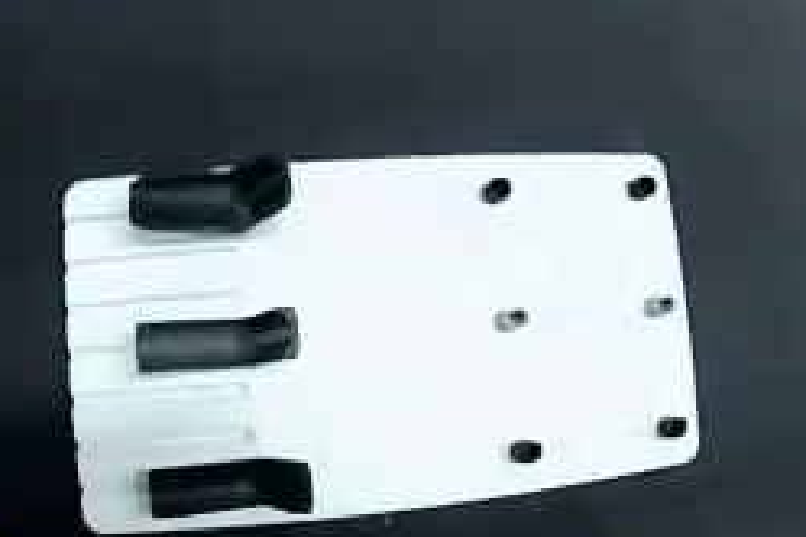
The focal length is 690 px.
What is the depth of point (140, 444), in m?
0.287
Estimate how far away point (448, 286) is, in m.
0.307
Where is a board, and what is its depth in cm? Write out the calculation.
Position in the image: (419, 279)
Edge pixels: (363, 159), (393, 513)
Span in the image = √((393 - 363)² + (513 - 159)²) = 355 px
True span ≈ 16.1 cm
Depth = focal length · true span / span in the image = 690 · 16.1 / 355 = 31.3 cm
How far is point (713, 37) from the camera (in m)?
0.345
